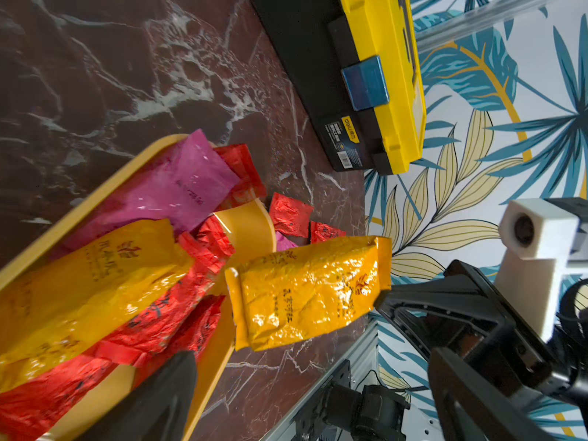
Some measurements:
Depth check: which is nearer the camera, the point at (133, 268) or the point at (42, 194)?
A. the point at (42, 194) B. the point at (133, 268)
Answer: B.
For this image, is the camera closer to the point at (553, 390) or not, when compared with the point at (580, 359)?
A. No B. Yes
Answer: B.
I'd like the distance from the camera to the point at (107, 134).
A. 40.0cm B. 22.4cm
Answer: B.
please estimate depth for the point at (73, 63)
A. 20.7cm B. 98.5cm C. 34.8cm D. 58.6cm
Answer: A.
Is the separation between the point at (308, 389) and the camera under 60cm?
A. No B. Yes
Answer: B.
